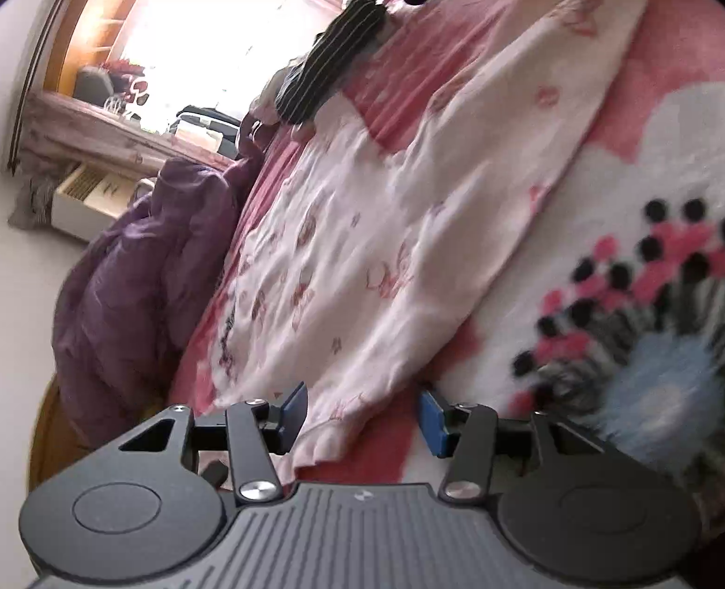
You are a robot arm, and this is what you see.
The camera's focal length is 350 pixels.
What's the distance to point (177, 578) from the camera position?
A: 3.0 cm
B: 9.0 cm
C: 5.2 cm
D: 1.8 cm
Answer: A
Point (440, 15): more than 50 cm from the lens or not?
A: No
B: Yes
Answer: A
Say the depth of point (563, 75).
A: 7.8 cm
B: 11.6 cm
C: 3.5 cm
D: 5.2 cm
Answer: B
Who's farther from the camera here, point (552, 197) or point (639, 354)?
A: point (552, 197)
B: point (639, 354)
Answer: A
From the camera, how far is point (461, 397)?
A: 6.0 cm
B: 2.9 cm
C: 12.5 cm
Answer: C
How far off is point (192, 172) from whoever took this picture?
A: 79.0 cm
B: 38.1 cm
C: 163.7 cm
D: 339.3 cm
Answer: A
